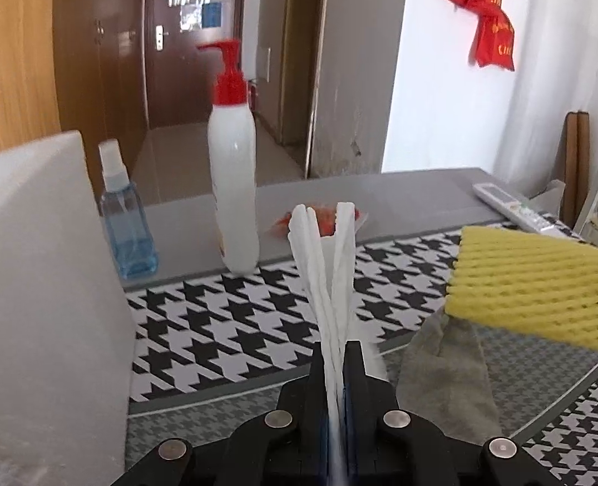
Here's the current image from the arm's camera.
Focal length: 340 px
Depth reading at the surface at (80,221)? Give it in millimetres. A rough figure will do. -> Maybe 164 millimetres.
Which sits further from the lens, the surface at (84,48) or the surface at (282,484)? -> That's the surface at (84,48).
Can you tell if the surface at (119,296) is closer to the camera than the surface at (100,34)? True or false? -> True
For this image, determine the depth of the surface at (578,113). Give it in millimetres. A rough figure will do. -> Around 1564 millimetres.
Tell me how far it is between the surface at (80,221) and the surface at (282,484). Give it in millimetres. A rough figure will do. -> 170 millimetres
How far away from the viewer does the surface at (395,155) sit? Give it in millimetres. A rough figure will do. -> Around 1390 millimetres.
